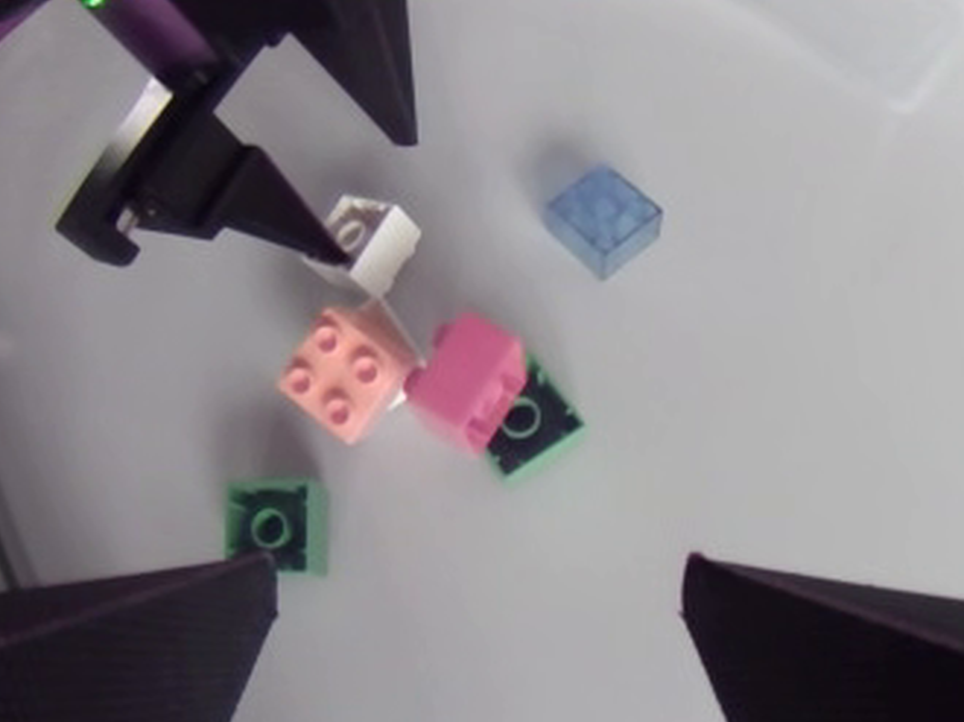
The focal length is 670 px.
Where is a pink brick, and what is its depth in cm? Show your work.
Pixel: (465, 390)
Opposite edges: (436, 431), (498, 332)
Span in the image = √((498 − 436)² + (431 − 332)²) = 117 px
Actual span ≈ 3.3 cm
Depth = focal length × actual span ÷ span in the image = 670 × 3.3 ÷ 117 = 18.9 cm
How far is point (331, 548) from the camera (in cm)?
22.7
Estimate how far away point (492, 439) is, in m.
0.211
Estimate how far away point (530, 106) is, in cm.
28.4
